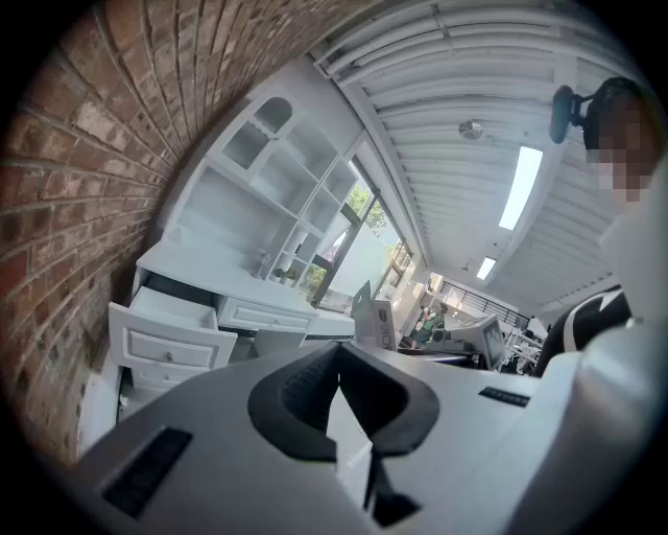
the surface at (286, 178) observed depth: 1.2 m
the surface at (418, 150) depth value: 1.7 m
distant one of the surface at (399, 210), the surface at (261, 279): the surface at (399, 210)
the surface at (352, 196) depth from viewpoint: 2.2 m
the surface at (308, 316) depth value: 1.0 m
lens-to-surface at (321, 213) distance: 1.4 m
